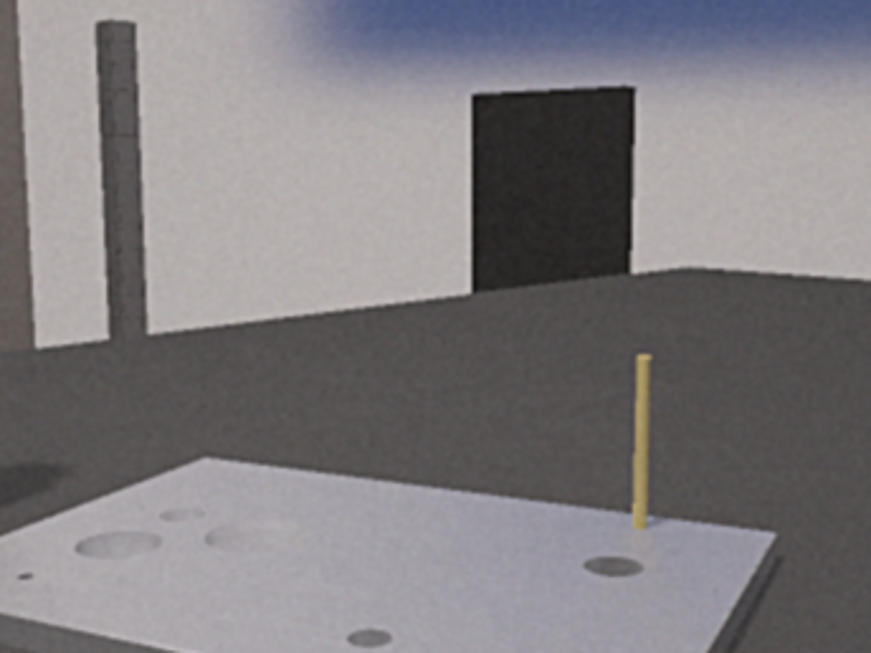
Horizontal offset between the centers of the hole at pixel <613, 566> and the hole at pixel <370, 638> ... 8 centimeters
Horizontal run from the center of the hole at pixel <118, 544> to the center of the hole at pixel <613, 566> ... 14 centimeters
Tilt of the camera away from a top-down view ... 82 deg
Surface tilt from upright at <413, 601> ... 90 deg
